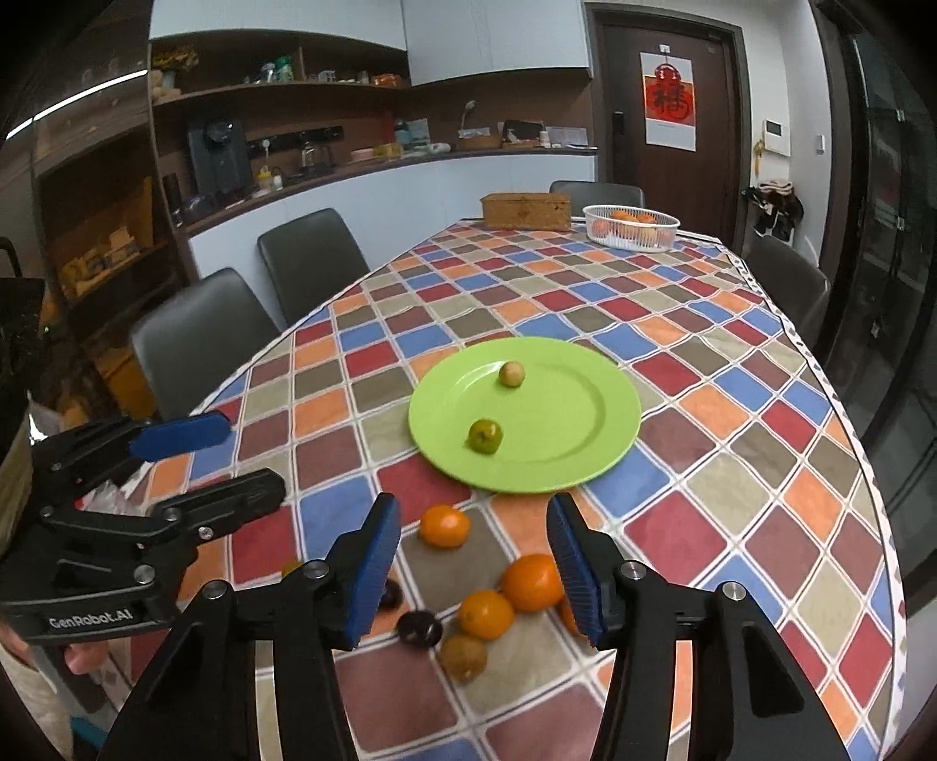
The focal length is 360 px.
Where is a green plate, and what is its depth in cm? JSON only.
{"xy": [571, 421], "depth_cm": 33.0}
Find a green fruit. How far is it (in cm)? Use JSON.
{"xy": [486, 434], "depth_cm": 29.5}
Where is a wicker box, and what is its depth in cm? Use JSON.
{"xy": [505, 209], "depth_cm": 91.9}
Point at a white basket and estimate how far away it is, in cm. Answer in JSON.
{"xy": [619, 233], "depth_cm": 76.8}
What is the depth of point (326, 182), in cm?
110.1
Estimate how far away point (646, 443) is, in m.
0.303
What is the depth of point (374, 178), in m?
1.333
